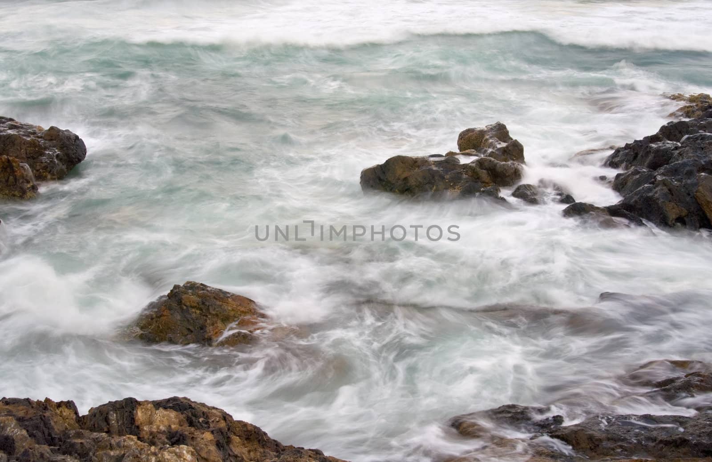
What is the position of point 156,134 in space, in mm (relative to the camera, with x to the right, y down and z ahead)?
(-3601, -1734, 11562)

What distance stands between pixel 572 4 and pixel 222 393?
78.4 ft

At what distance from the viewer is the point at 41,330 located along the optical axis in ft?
19.8

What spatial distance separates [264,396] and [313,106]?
9.10 metres

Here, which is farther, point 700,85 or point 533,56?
point 533,56

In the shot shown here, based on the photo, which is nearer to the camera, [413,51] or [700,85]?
[700,85]

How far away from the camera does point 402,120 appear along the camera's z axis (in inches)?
487

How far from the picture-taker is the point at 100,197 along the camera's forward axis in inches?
358

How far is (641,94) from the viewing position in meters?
13.8

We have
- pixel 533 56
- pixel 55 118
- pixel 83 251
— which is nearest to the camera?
pixel 83 251

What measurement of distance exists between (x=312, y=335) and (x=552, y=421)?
7.84 feet

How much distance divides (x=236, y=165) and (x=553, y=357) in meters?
6.43

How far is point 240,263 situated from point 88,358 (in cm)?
210

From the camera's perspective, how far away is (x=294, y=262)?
289 inches

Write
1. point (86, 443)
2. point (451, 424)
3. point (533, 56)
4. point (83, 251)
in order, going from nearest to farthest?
1. point (86, 443)
2. point (451, 424)
3. point (83, 251)
4. point (533, 56)

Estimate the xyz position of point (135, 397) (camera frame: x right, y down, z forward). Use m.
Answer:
(-1.83, 1.38, 5.30)

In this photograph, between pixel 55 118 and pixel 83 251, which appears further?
pixel 55 118

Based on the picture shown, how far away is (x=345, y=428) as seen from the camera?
4840mm

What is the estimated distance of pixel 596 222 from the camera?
7.85 m

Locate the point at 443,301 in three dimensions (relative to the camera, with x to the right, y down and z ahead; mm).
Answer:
(906, 733, 6641)

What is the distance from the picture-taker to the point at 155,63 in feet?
52.6

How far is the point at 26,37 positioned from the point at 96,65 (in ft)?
11.7

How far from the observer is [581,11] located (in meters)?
23.3
